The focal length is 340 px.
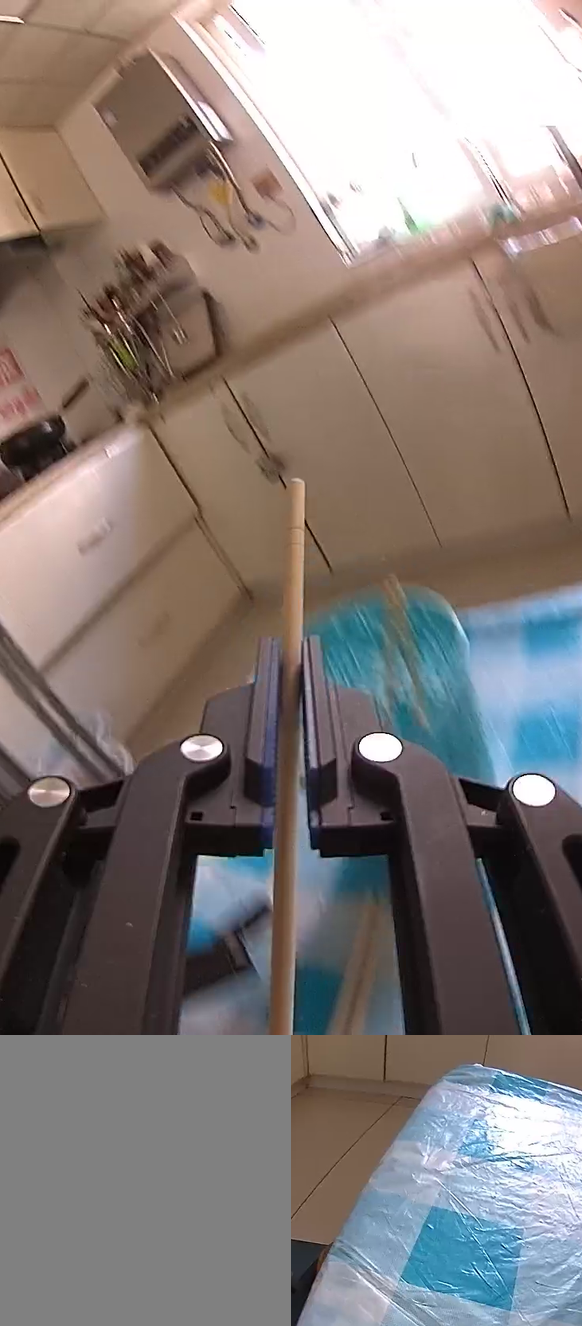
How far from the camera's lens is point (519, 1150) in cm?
25.2

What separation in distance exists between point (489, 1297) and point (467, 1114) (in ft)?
0.580

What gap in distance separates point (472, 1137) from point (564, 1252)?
120mm

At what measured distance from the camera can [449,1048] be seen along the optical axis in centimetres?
111.9

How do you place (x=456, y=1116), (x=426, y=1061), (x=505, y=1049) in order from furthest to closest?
(x=426, y=1061), (x=505, y=1049), (x=456, y=1116)

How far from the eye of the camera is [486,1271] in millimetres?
164

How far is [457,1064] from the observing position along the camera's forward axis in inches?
45.06

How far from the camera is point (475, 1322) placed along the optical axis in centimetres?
14.1

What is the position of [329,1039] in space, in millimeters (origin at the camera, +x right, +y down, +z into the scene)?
(-440, -566, 1212)

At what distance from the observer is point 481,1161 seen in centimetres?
23.7

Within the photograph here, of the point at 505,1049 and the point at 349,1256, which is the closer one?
the point at 349,1256

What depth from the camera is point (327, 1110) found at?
1223mm

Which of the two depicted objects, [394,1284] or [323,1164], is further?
[323,1164]

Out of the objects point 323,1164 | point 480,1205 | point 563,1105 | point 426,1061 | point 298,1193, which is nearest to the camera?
point 480,1205

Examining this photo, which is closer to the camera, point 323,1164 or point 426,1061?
point 323,1164

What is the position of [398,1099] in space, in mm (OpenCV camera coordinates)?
(-153, -317, 1288)

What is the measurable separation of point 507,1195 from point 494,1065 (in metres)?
0.993

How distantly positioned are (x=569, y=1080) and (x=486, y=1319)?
3.495ft

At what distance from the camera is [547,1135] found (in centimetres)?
27.5

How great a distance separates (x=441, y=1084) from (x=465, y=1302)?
23.9 cm

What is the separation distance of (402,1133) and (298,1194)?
69.9 centimetres

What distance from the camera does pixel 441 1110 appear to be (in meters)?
0.290

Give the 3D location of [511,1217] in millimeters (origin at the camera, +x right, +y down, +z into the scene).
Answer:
(44, 22, 195)
